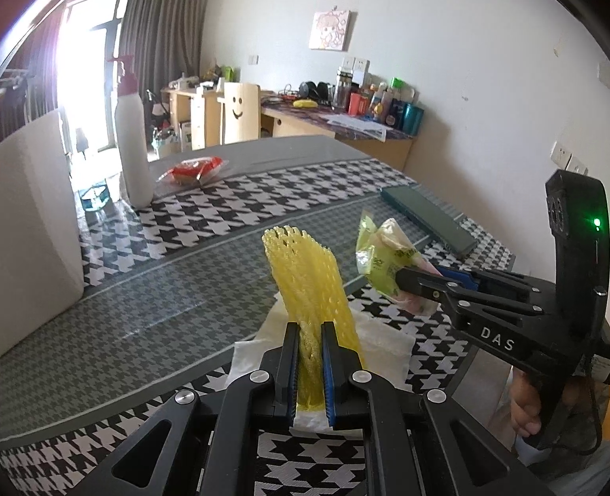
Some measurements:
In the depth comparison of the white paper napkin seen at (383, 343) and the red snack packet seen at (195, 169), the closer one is the white paper napkin.
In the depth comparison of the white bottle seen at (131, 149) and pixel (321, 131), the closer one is the white bottle seen at (131, 149).
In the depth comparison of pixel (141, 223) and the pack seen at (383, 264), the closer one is the pack seen at (383, 264).
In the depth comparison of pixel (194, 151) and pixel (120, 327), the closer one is pixel (120, 327).
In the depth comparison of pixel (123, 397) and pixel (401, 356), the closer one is pixel (123, 397).
